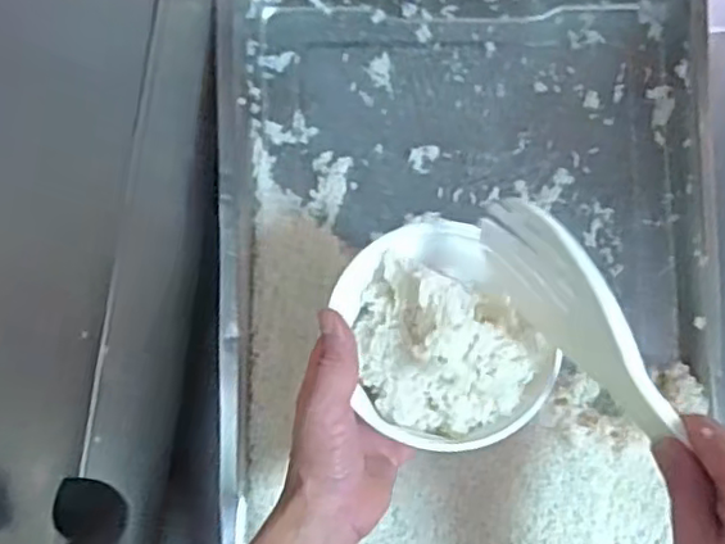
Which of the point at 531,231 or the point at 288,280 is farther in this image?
the point at 288,280

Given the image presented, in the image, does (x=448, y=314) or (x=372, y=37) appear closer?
(x=448, y=314)

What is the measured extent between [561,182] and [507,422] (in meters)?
0.263

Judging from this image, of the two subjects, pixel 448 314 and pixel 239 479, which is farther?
pixel 239 479

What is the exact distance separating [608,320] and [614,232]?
26.8 cm

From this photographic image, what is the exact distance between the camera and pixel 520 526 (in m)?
0.567

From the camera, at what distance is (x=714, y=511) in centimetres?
35.4

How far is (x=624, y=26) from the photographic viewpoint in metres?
0.681

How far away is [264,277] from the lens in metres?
0.640

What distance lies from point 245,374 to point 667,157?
1.289 ft

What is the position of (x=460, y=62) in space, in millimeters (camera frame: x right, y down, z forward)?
(88, -180, 695)

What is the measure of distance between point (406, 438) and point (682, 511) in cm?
18.2

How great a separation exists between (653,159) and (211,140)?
1.192 feet

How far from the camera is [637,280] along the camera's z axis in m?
0.634

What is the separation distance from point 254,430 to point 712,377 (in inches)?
14.18

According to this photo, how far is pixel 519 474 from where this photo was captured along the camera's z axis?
1.878 feet

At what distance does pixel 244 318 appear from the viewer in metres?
0.630

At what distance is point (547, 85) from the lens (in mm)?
685

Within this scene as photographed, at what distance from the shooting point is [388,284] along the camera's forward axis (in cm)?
51.9

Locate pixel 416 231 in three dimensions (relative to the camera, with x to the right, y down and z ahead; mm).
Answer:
(36, -25, 507)

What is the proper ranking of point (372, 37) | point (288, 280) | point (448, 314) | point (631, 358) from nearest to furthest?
1. point (631, 358)
2. point (448, 314)
3. point (288, 280)
4. point (372, 37)

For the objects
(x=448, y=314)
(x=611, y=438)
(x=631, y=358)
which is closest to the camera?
(x=631, y=358)

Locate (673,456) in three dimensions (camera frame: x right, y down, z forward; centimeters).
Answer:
(16.2, 9.6, 38.1)
